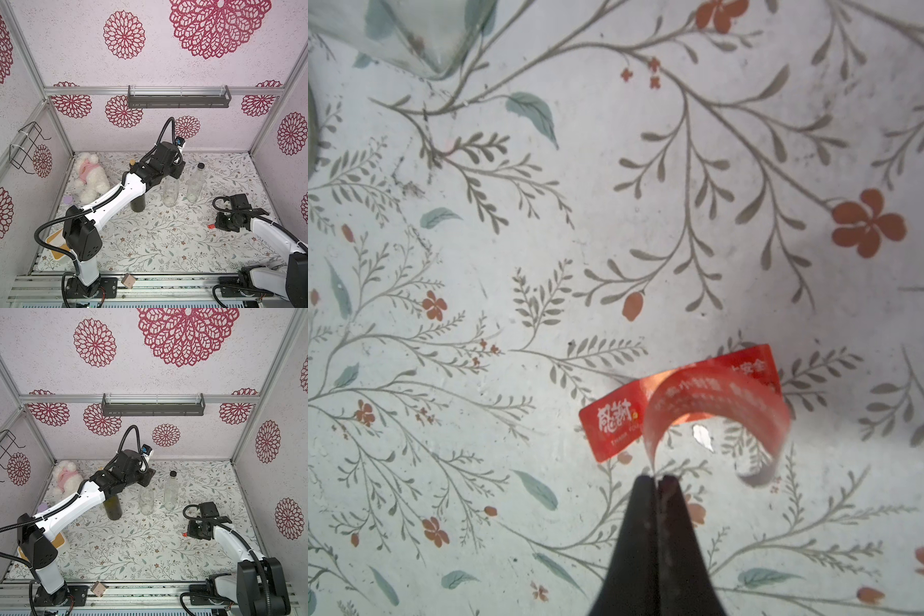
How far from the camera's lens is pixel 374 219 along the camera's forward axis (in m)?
0.185

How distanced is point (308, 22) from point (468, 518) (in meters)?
0.241

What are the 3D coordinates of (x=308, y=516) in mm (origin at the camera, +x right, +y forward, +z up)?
(-208, 267, -133)

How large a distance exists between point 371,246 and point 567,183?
0.387ft

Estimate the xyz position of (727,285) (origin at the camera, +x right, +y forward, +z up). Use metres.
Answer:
(0.039, 0.116, 0.007)

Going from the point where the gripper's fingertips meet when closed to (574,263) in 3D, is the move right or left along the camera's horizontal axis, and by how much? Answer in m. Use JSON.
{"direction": "left", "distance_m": 0.028}

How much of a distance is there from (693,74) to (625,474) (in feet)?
0.472

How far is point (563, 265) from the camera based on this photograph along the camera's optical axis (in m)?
0.143

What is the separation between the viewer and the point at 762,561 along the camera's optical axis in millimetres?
129

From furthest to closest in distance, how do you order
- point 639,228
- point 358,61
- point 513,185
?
point 358,61 → point 513,185 → point 639,228

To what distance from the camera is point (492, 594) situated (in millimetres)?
201

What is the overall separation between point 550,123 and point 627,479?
0.451 feet

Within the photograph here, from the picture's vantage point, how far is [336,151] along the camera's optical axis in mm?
187

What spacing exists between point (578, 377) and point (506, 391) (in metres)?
0.041

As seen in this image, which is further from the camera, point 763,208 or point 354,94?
point 354,94

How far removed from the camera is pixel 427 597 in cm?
22.7

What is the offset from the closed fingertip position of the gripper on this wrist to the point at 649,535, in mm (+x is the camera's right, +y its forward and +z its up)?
(-5, -23, 5)

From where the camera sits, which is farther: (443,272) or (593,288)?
(443,272)

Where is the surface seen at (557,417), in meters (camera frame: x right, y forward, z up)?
(-0.025, 0.159, -0.045)

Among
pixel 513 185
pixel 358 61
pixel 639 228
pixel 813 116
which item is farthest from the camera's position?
pixel 358 61

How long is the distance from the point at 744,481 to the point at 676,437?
0.096ft

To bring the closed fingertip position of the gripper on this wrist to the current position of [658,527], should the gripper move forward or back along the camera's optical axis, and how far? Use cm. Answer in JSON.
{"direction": "back", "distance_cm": 2.1}

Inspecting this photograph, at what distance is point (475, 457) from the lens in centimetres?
18.6

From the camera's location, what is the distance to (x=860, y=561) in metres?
0.113

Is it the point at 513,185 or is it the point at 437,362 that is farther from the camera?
the point at 437,362

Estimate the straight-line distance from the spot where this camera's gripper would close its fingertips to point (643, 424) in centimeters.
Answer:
4.3

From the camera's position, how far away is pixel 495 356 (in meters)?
0.167
